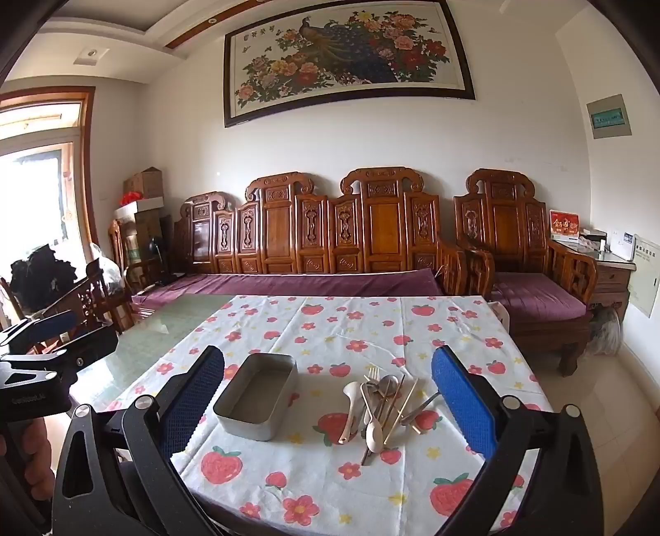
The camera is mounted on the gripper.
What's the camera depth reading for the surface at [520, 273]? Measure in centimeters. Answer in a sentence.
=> The camera sees the surface at [520, 273] at a depth of 124.1 cm.
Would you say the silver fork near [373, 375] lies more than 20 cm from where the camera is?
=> yes
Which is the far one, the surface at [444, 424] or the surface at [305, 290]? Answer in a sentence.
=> Ranking the surface at [444, 424] and the surface at [305, 290] by depth, the farther comes out as the surface at [305, 290].
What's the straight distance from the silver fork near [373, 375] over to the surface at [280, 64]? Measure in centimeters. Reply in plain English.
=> Straight-line distance, the silver fork near [373, 375] to the surface at [280, 64]: 200.5 cm.
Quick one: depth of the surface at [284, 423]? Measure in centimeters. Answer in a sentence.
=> The camera's distance to the surface at [284, 423] comes out to 42.7 cm.
